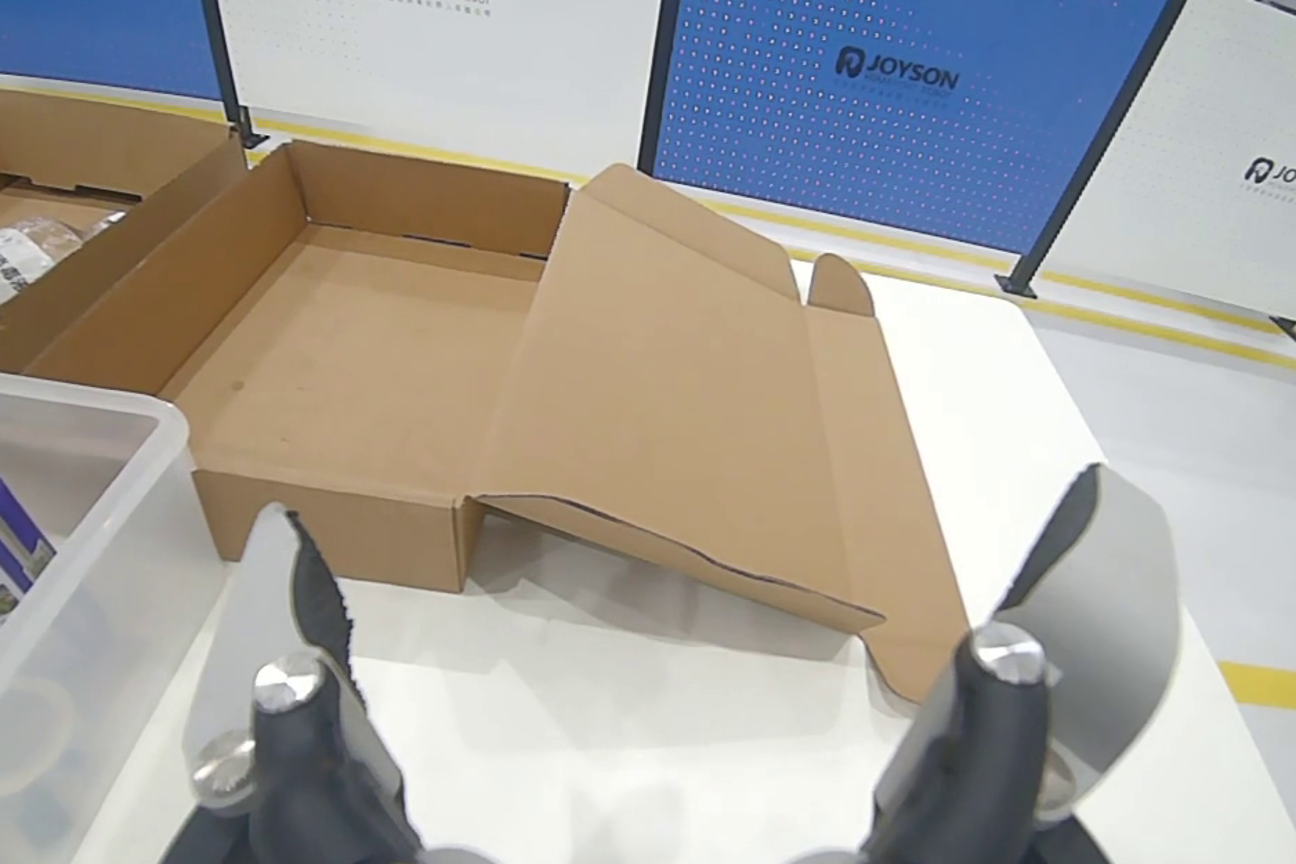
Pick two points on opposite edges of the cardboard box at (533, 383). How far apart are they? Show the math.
Real size ≈ 48.3 cm
Opposite edges: (106, 295), (919, 464)
Size in pixels = √((919 − 106)² + (464 − 295)²) = 830 px
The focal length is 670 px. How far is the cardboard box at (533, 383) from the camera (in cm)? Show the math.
Depth = focal length × real size / size in pixels = 670 × 48.3 / 830 = 39.0 cm
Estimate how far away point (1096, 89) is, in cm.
206.2
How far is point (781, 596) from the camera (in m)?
0.290
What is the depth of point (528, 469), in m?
0.296
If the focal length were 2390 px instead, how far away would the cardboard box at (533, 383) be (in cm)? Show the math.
Depth = focal length × real size / size in pixels = 2390 × 48.3 / 830 = 139.1 cm
